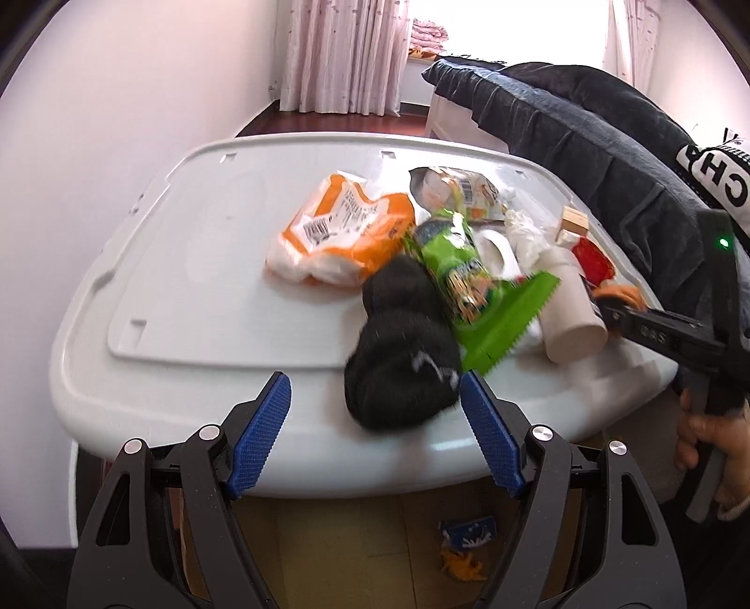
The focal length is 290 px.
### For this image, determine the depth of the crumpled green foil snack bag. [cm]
14.9

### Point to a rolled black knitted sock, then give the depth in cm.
(399, 356), 11.9 centimeters

